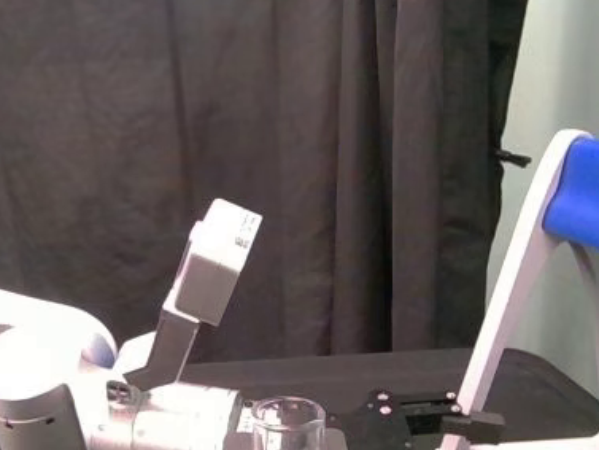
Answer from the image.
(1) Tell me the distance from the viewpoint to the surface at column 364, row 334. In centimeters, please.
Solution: 104 centimeters
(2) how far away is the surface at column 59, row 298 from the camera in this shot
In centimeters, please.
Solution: 127 centimeters
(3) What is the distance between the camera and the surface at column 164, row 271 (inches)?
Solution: 49 inches
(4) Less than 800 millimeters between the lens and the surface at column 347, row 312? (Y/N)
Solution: N
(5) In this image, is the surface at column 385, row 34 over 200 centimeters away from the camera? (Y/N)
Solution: N
